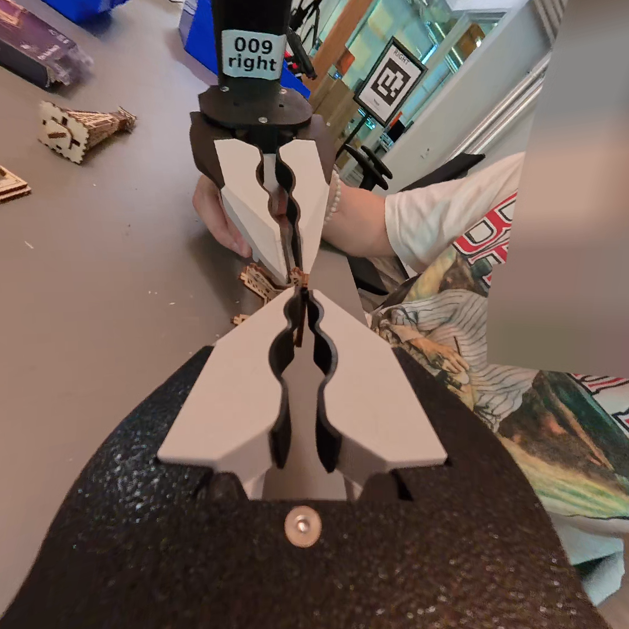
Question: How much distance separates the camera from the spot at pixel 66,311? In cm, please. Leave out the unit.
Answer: 13.9

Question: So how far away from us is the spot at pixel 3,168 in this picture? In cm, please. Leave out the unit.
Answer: 15.7

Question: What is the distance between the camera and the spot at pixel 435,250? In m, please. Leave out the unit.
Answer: 0.438

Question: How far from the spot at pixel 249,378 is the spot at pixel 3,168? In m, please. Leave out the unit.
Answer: 0.192

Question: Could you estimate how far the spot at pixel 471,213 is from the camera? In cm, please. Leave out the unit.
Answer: 39.6

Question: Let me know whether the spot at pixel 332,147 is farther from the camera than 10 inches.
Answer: No

